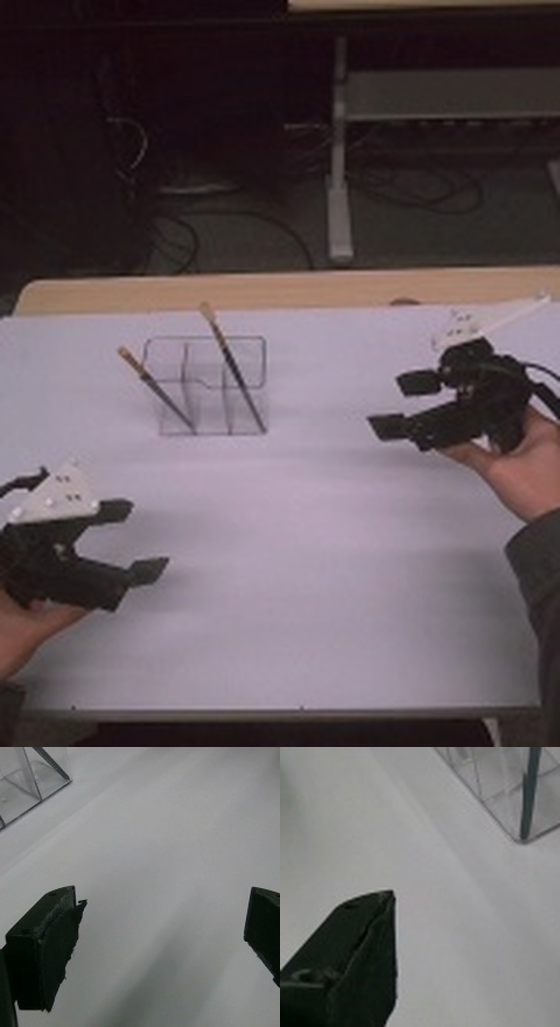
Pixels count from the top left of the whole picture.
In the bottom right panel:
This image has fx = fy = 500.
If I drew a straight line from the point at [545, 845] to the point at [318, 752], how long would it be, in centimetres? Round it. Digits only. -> 19
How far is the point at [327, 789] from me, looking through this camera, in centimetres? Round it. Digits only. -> 35
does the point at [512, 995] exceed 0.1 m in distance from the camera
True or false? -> true
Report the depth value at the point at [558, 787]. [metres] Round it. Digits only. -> 0.26
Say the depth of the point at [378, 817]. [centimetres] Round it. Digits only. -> 32
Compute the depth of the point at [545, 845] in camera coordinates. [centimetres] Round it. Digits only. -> 28
